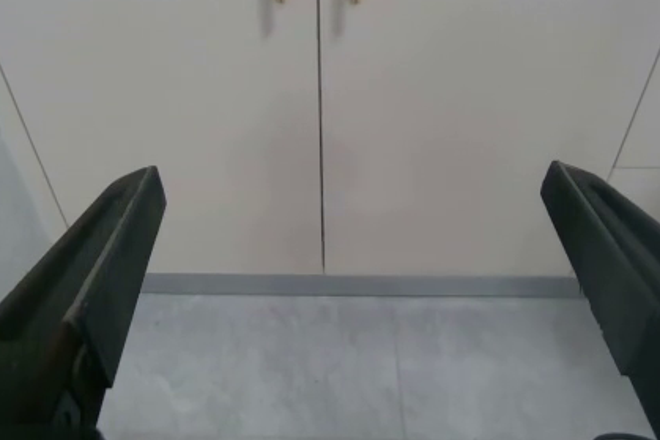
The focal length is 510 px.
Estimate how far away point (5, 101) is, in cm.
69.1
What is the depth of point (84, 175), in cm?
76.6
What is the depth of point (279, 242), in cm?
84.2
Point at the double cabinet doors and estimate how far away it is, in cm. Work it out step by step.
Position in the image: (478, 87)
Endpoints: (13, 93), (640, 93)
Size in the image = 640 − 13 = 627 px
Real size ≈ 82.1 cm
Distance from the camera = focal length × real size ÷ size in the image = 510 × 82.1 ÷ 627 = 66.8 cm
